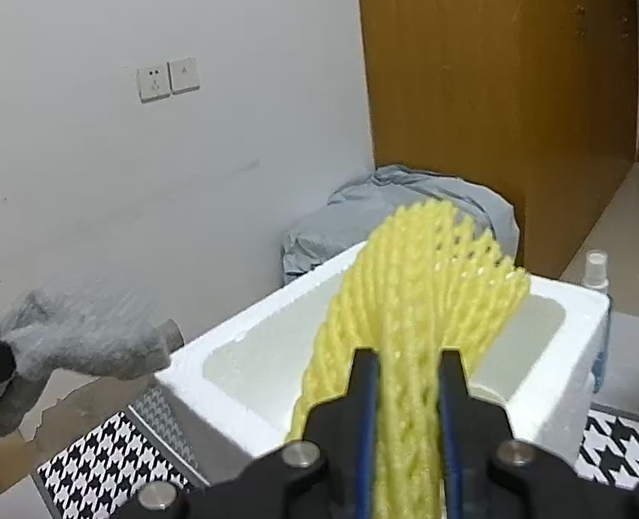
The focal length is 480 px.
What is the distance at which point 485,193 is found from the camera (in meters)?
1.38

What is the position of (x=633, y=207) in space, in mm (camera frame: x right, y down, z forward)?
(1875, -309, 2379)

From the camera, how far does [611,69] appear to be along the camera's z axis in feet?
6.79

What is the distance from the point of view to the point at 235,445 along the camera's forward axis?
0.18 metres

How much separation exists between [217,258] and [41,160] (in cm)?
57.8

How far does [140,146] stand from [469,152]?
3.248 feet

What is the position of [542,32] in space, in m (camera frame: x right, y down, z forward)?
(0.681, -0.728, 1.252)

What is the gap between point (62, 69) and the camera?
89.6cm

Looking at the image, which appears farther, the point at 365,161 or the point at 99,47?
the point at 365,161

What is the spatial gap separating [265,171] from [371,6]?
68.5 centimetres

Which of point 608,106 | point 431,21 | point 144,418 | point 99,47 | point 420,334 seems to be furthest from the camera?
point 608,106

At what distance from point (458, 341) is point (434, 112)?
1475mm

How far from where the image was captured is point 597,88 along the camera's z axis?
6.157 feet

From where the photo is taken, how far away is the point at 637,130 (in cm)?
298.4

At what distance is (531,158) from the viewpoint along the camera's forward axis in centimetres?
135.3

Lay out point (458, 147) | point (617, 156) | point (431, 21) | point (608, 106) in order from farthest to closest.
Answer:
point (617, 156) → point (608, 106) → point (458, 147) → point (431, 21)

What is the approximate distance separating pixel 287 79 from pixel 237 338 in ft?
4.09

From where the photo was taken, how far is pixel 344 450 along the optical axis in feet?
0.27

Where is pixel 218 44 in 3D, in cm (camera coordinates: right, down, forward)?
(-29.1, -56.6, 115.9)

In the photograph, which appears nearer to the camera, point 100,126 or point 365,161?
point 100,126

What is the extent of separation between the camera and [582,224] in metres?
2.02

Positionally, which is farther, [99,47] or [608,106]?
[608,106]

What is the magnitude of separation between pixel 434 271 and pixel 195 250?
47.40 inches
